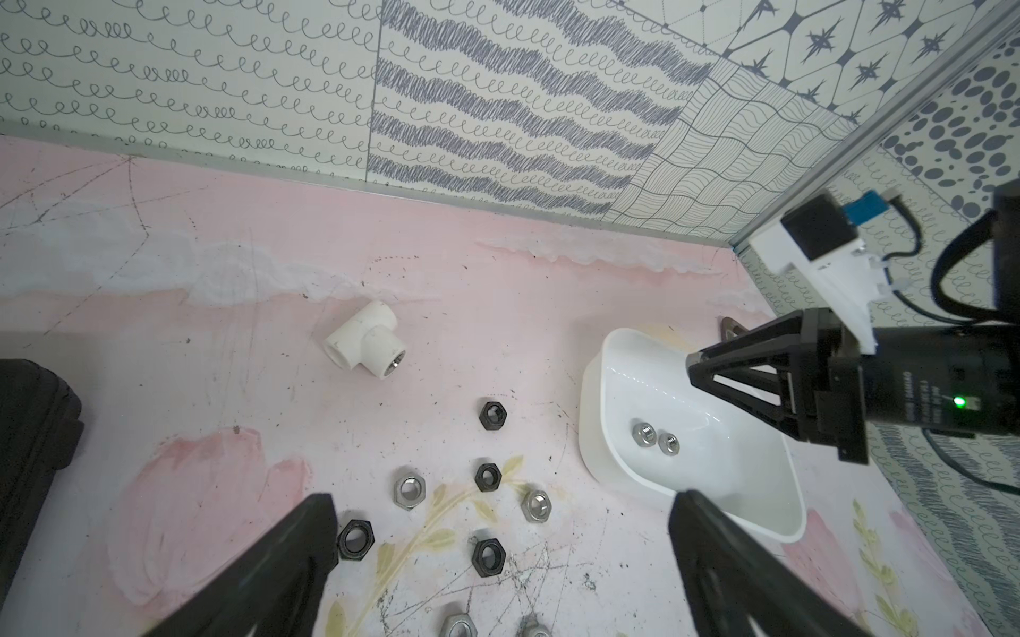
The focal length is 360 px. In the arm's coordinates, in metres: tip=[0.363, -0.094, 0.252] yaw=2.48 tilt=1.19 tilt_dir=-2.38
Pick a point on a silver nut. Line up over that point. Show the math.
Silver nut: pixel (409, 489)
Spot straight below the gripper: (400, 586)
Gap right in the picture ≈ -0.004 m
Gap up in the picture ≈ 0.060 m
Picture right, in the arm's axes = (cos(yaw), sin(yaw)) = (cos(2.48), sin(2.48)) = (-0.789, 0.614)
Picture up, in the arm's axes = (-sin(yaw), cos(yaw)) = (-0.614, -0.789)
Move = gap right × picture right + gap up × picture up = -0.004 × (-0.789, 0.614) + 0.060 × (-0.614, -0.789) = (-0.034, -0.050) m
New position = tip + move = (0.363, -0.094) + (-0.034, -0.050) = (0.329, -0.144) m
Distance to move = √((-0.034)² + (-0.050)²) = 0.060 m
Lined up before moving (within 0.02 m)? 0.060 ≥ 0.02, so no
